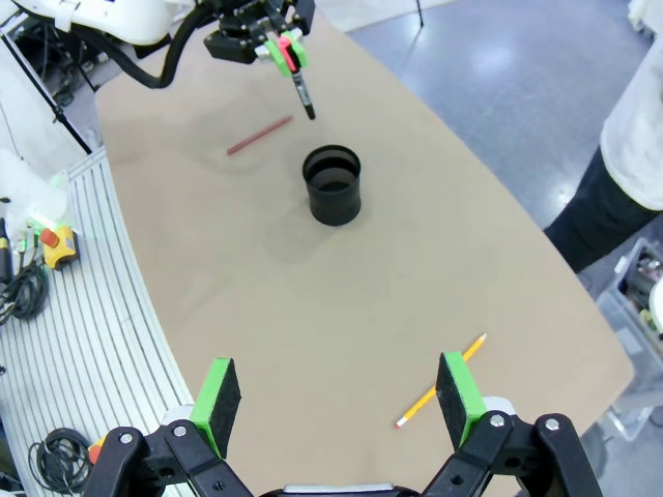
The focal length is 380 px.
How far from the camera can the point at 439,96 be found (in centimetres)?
190.8

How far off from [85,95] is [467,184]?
2.79m

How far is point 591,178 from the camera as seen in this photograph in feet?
2.63

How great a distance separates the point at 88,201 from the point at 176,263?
46.6 centimetres

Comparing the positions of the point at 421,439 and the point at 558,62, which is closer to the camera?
the point at 421,439

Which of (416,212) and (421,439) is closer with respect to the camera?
(421,439)

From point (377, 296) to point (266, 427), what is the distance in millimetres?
244

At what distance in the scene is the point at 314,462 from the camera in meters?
0.46

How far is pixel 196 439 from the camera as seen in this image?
0.09 meters

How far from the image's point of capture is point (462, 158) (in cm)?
61.7

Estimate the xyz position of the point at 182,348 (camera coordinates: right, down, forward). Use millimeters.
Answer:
(-225, 136, 530)

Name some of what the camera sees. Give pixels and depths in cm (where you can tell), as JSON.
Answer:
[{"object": "holder", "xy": [332, 185]}, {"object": "pencil", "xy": [418, 405], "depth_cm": 46.9}]

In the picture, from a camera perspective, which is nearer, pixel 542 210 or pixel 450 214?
pixel 450 214

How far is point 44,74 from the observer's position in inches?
86.24

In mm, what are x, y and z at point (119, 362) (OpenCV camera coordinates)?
(-431, 212, 664)

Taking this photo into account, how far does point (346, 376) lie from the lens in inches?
19.68

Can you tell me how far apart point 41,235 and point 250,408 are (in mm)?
633

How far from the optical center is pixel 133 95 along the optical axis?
761 mm
